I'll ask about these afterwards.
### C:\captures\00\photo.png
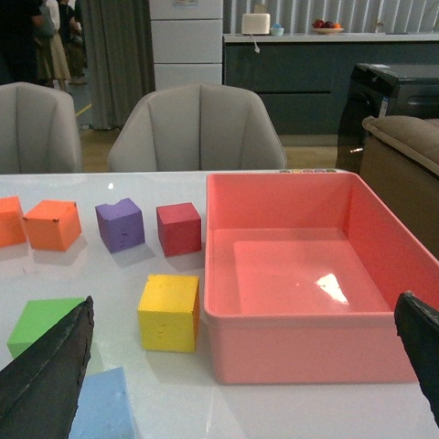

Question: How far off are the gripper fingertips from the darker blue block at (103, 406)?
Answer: It measures 24.1 centimetres.

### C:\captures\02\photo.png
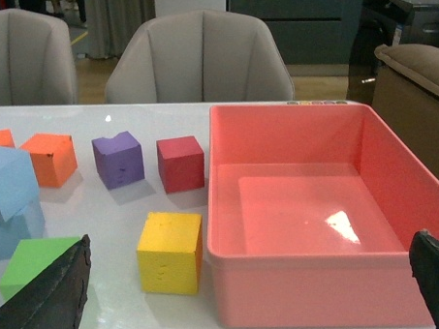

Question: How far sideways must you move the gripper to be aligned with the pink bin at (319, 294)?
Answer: 9.5 centimetres to the right, roughly.

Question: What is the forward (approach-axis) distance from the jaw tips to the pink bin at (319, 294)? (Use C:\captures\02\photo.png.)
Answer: 16.0 centimetres in the pointing direction.

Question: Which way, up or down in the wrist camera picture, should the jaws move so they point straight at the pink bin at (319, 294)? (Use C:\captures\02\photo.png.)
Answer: In the picture, down.

